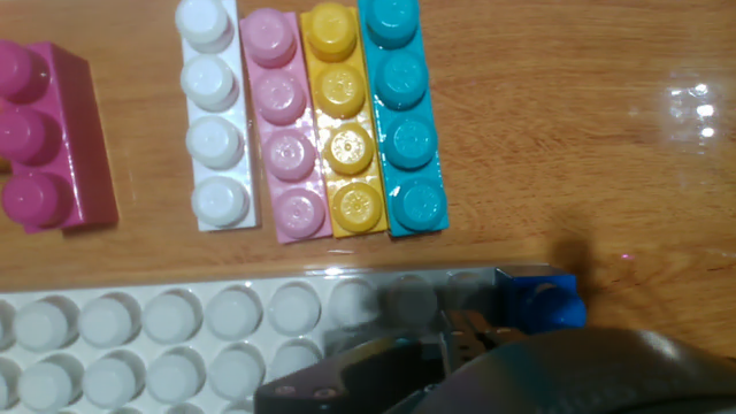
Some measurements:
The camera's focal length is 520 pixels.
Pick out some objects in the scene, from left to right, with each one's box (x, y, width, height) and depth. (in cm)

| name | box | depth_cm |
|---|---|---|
| magenta toy brick | [0, 40, 117, 193] | 25.7 |
| white toy baseplate | [0, 267, 494, 147] | 28.2 |
| white toy baseplate | [176, 0, 83, 231] | 26.9 |
| magenta toy brick | [240, 8, 92, 235] | 27.3 |
| yellow toy brick | [300, 3, 88, 235] | 27.2 |

